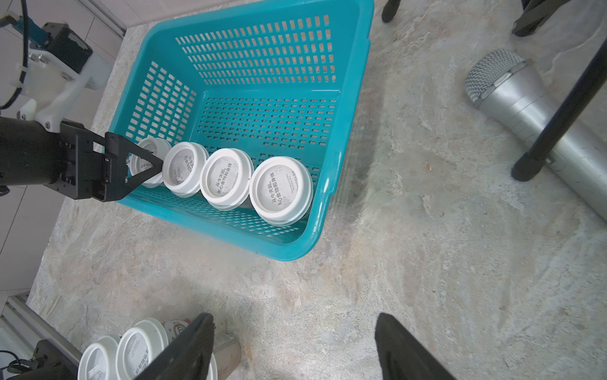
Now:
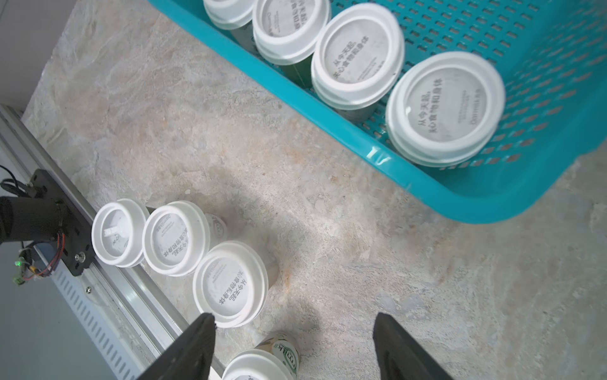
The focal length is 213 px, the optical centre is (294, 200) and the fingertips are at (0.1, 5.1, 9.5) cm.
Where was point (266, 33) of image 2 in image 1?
[172, 184]
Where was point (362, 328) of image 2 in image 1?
[317, 370]
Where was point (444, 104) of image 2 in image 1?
[280, 185]
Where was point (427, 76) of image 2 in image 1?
[264, 174]
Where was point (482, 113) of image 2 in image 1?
[297, 183]
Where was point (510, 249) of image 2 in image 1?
[389, 252]
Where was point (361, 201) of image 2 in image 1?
[281, 260]
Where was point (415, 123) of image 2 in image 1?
[269, 203]
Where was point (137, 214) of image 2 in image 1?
[111, 346]
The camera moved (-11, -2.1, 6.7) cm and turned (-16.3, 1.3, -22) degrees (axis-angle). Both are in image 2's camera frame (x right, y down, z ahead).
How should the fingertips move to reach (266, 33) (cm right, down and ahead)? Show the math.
Match in image 1: (172, 184)
Lens distortion: small
Without the rotation = (172, 184) rotated by (16.3, -1.3, 22) degrees = (182, 68)
Parallax in x = 182 - 266 = -84 px
Pixels from centre = 182 - 294 = -112 px
Depth = (focal length · move right - pixels from centre · move ahead) / parallax = (213 · (-11) - (-112) · 6.7) / (-84) = (-2343 - (-750.4)) / (-84) = -1592.6 / (-84) = 19.0 cm
Right of the camera ≈ -2.5 cm
Down from the camera ≈ -13.9 cm
Offset = (right, down, depth) - fingertips = (-2.5, -13.9, 19.0) - (0.1, 5.1, 9.5) = (-2.6, -19.0, 9.5) cm
Is that point where the fingertips would close? no
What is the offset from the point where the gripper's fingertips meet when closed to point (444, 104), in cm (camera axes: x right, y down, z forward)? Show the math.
Match in image 1: (280, 185)
Lens distortion: small
Without the rotation = (280, 185) rotated by (16.3, -1.3, 22) degrees = (293, 117)
Parallax in x = 293 - 444 = -151 px
Pixels from centre = 293 - 294 = -1 px
Depth = (focal length · move right - pixels from centre · move ahead) / parallax = (213 · (-11) - (-1) · 6.7) / (-151) = (-2343 - (-6.7)) / (-151) = -2336.3 / (-151) = 15.5 cm
Right of the camera ≈ 11.0 cm
Down from the camera ≈ -6.5 cm
Offset = (right, down, depth) - fingertips = (11.0, -6.5, 15.5) - (0.1, 5.1, 9.5) = (10.9, -11.6, 6.0) cm
Is that point where the fingertips would close? no
